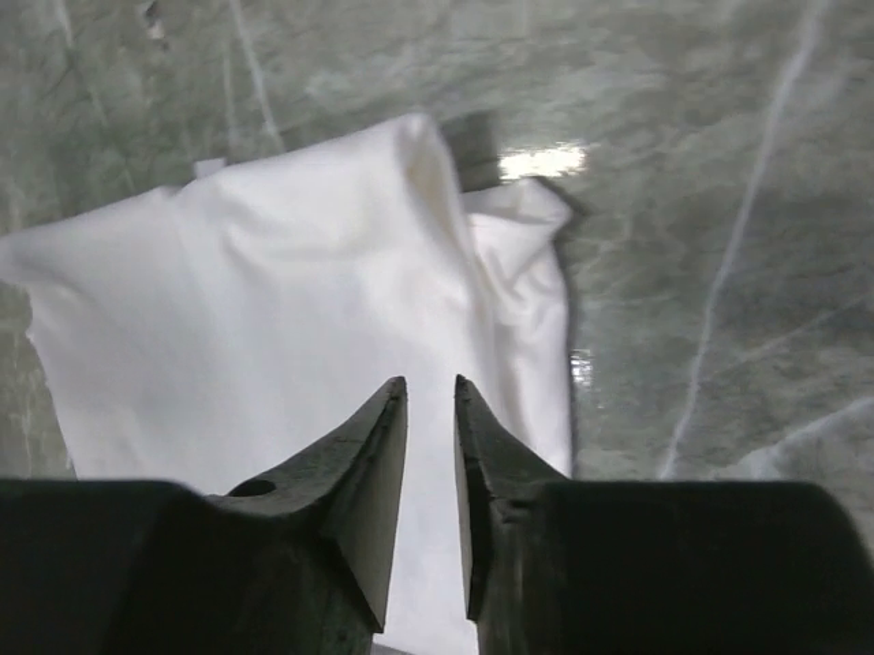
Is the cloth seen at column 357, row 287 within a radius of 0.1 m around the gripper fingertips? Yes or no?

yes

